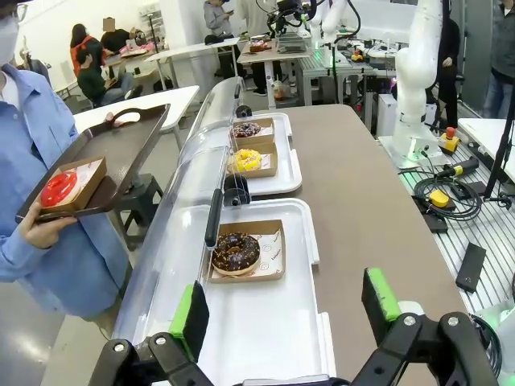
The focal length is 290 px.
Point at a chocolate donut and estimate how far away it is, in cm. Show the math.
Pixel: (236, 251)
Edge pixels: (212, 254), (259, 254)
Span in pixels = 259 - 212 = 47 px
Physical span ≈ 8.4 cm
Distance = focal length · physical span / span in pixels = 290 · 8.4 / 47 = 51.8 cm
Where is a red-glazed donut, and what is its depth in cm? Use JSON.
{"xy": [59, 186], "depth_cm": 44.2}
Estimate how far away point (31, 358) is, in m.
1.162
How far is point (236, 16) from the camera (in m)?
3.603
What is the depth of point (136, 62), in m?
3.763
